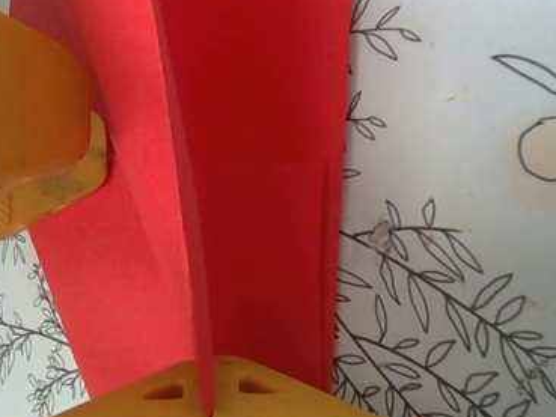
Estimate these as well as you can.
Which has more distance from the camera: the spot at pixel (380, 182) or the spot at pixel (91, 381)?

spot at pixel (91, 381)

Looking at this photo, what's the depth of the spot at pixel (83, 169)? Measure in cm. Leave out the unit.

11.0

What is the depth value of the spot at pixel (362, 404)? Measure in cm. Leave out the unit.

8.7

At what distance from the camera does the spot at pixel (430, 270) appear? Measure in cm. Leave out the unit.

8.3

